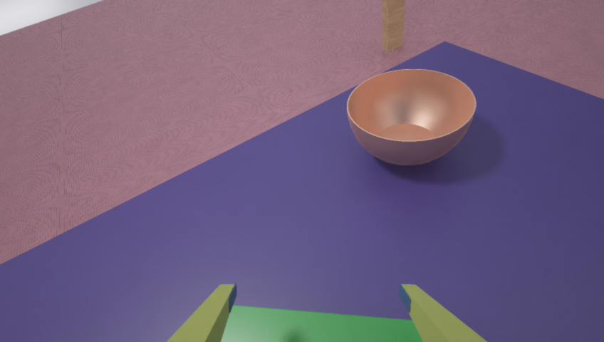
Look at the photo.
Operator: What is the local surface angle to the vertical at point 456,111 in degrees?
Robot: Approx. 23°
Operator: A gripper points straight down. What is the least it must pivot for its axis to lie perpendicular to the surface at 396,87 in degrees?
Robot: Approx. 76°
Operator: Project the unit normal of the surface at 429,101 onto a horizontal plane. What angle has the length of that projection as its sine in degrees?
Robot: Approx. 62°
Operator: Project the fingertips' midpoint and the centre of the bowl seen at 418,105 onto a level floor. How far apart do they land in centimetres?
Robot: Approx. 18.0 centimeters
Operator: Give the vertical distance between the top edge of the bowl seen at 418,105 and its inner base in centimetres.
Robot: Approx. 4.7 centimeters
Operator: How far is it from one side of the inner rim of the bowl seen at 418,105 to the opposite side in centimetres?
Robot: Approx. 10.0 centimeters
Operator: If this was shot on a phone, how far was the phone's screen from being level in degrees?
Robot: Approx. 45°
